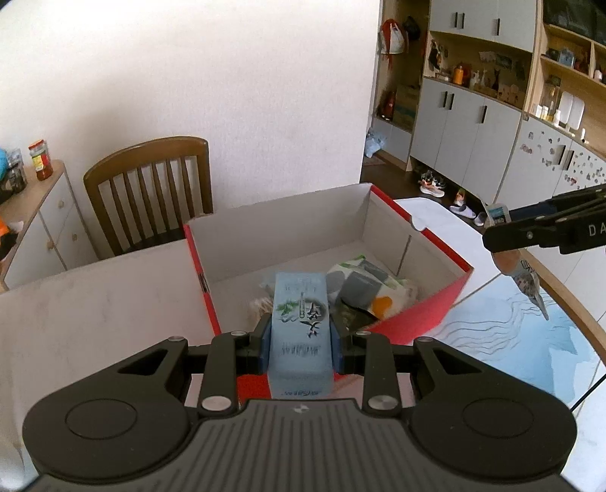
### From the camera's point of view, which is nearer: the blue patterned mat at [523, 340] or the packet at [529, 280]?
Should be the packet.

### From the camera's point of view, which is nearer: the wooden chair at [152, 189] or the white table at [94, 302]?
Should be the white table.

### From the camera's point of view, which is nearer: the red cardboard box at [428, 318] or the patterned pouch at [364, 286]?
Should be the red cardboard box.

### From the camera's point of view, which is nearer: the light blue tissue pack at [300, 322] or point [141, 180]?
Should be the light blue tissue pack at [300, 322].

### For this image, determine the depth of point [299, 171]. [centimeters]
It's about 123.1 cm away.

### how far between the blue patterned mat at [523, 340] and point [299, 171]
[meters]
I'd say 1.090 m.

